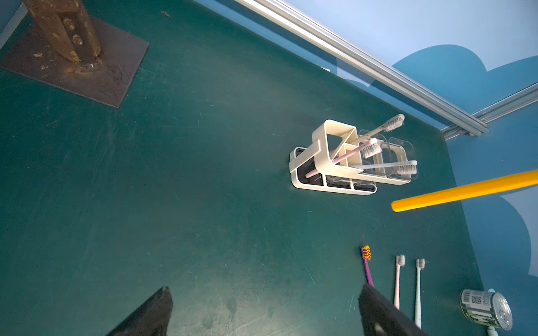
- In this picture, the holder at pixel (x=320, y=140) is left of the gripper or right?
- My answer: right.
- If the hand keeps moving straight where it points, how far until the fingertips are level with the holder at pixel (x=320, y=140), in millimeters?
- Roughly 239 millimeters.
